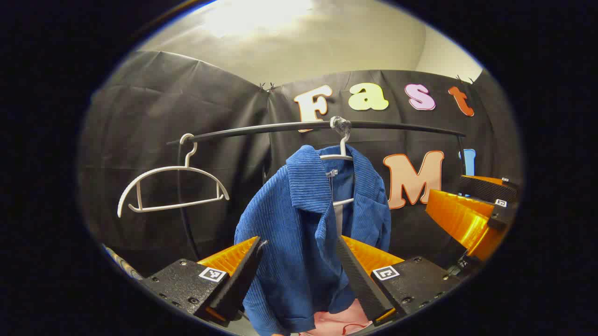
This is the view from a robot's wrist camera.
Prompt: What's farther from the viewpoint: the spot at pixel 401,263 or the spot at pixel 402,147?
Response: the spot at pixel 402,147

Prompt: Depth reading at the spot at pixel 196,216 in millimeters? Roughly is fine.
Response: 525 mm

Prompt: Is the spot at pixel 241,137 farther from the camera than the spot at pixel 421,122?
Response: yes

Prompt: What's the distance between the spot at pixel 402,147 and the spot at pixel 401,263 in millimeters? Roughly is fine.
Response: 680 mm

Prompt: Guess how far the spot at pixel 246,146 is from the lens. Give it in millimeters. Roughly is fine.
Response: 816 mm

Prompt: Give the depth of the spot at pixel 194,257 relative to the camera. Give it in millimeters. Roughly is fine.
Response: 445 mm

